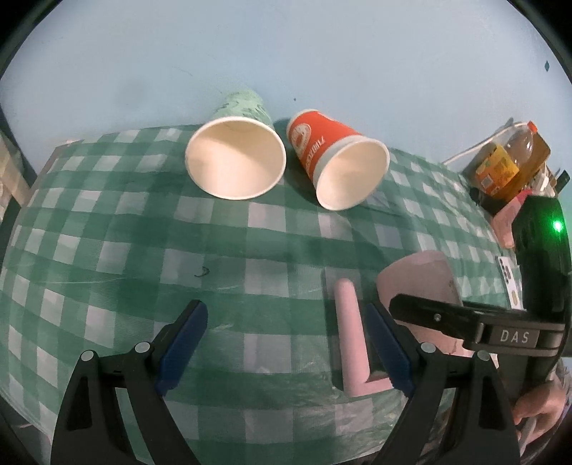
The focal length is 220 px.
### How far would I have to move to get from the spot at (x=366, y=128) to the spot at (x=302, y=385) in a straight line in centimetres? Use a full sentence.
Between the spot at (x=366, y=128) and the spot at (x=302, y=385), the distance is 36.8cm.

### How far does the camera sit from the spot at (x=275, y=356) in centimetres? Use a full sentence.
From the lens, the spot at (x=275, y=356) is about 14.9cm away.

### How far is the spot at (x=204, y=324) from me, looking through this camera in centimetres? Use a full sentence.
Along the camera's viewing axis, the spot at (x=204, y=324) is 10.1cm out.

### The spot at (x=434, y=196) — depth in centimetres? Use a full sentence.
The distance between the lens and the spot at (x=434, y=196) is 31.2cm.

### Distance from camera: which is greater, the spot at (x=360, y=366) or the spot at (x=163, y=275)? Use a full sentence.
Out of the spot at (x=360, y=366) and the spot at (x=163, y=275), the one further from the camera is the spot at (x=163, y=275).

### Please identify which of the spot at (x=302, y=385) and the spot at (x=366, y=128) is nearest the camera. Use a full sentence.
For the spot at (x=302, y=385) versus the spot at (x=366, y=128), closer to the camera is the spot at (x=302, y=385).

